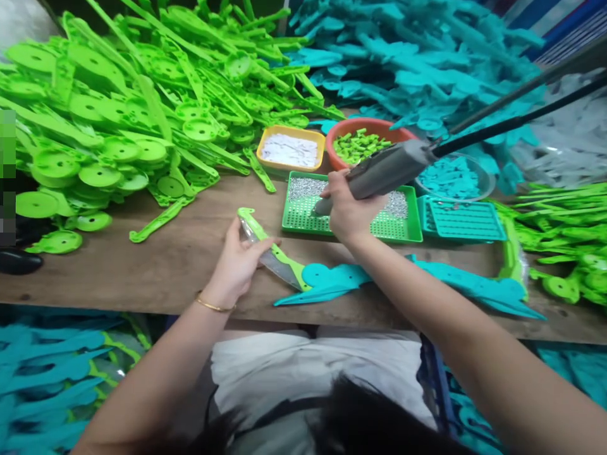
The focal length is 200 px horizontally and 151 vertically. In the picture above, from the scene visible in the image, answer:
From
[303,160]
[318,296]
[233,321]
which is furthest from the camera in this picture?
[233,321]

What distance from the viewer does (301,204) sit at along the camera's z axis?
0.370 meters

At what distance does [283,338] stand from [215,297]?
28.3cm

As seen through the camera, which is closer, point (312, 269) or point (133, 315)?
point (312, 269)

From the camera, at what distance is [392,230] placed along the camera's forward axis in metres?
0.392

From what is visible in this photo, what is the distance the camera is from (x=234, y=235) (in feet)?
0.951

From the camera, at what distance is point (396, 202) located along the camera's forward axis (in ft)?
1.321

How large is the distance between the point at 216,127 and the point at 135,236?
254 mm

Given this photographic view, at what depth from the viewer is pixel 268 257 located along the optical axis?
0.997 feet

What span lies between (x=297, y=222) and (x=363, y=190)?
15.3cm

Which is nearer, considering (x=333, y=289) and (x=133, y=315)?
(x=333, y=289)

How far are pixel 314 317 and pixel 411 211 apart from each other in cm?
30.0

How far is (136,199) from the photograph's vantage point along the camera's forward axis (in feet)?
1.045

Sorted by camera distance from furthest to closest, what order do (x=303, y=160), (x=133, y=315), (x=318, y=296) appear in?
(x=133, y=315)
(x=303, y=160)
(x=318, y=296)

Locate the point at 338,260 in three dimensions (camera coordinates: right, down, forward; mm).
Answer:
(60, 77, 361)

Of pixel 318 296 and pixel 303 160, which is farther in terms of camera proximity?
pixel 303 160

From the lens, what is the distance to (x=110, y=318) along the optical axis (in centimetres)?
55.6

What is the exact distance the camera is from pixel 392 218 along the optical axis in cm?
39.9

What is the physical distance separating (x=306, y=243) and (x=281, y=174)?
0.195m

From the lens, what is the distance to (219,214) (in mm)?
339

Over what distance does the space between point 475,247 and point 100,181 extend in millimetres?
641

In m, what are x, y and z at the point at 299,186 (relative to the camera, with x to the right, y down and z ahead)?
(-0.009, -0.101, 0.375)

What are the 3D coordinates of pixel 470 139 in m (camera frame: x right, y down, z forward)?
(0.118, -0.083, 0.153)
